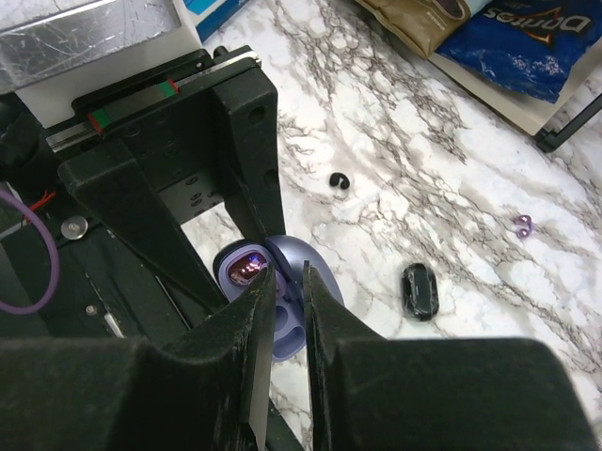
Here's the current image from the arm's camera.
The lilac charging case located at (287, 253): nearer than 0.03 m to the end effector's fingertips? Yes.
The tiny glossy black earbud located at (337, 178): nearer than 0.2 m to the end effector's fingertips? No.
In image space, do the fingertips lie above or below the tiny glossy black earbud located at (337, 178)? Below.
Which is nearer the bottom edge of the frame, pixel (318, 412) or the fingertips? Pixel (318, 412).
